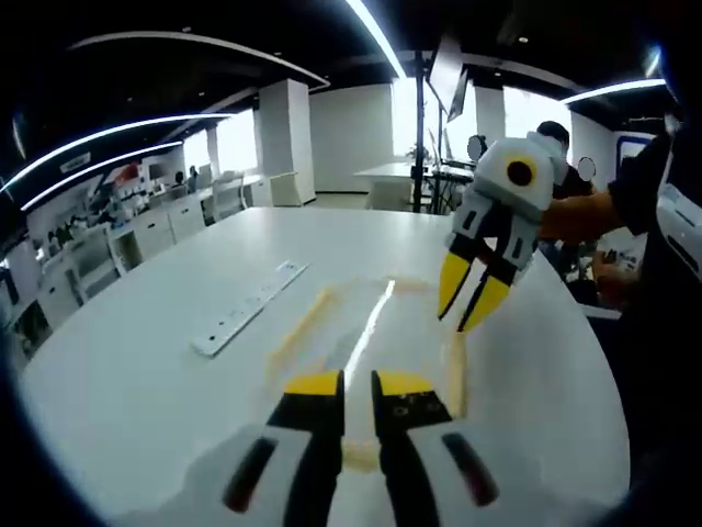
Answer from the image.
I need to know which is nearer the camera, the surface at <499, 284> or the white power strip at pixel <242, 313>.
The surface at <499, 284> is closer.
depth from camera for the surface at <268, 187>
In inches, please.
116.2 inches, roughly.
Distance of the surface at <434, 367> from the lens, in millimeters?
Depth: 239 millimeters.
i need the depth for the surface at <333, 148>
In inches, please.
Estimated at 187.5 inches.
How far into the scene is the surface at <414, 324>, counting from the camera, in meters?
It's 0.309 meters away.
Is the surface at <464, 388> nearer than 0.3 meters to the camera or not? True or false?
True.
